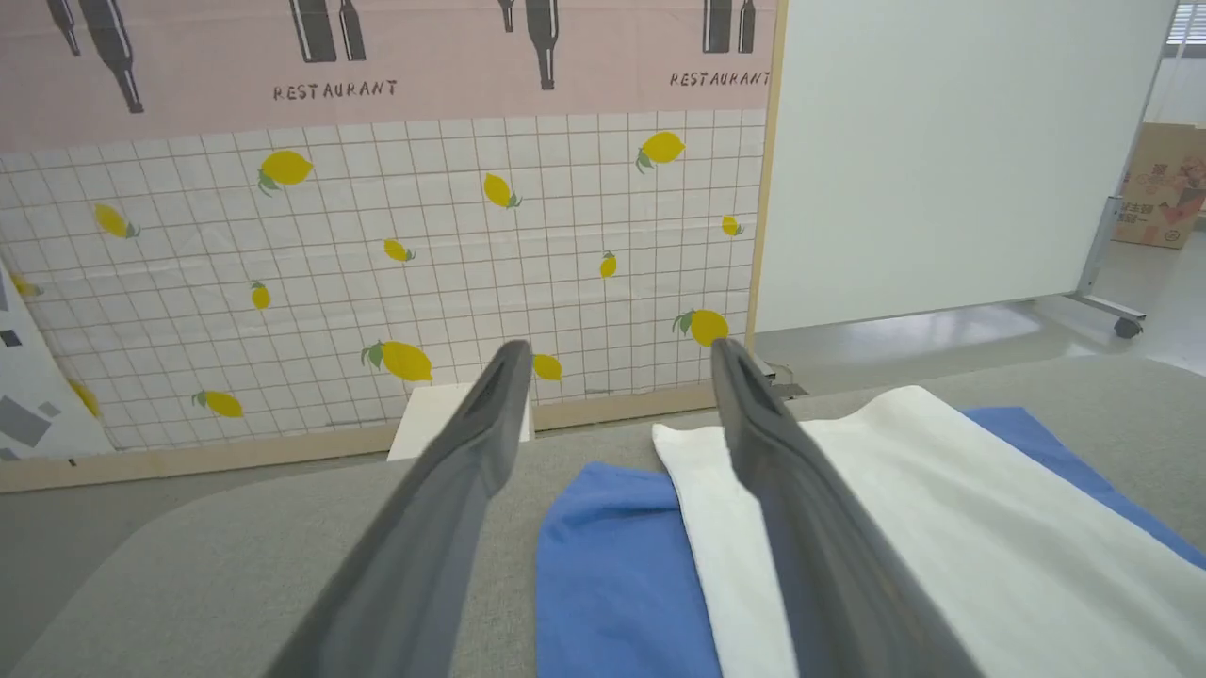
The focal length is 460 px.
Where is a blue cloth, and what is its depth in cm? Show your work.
Pixel: (622, 613)
Edge pixels: (536, 570), (695, 570)
Apparent size = 695 - 536 = 159 px
True size ~ 9.9 cm
Depth = focal length * true size / apparent size = 460 * 9.9 / 159 = 28.6 cm
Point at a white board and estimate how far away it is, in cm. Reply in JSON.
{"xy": [961, 102], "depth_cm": 101.4}
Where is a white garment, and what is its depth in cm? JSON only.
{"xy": [1069, 599], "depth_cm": 24.8}
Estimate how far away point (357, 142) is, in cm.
70.2
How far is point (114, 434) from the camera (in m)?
0.84
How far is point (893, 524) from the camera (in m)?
0.30
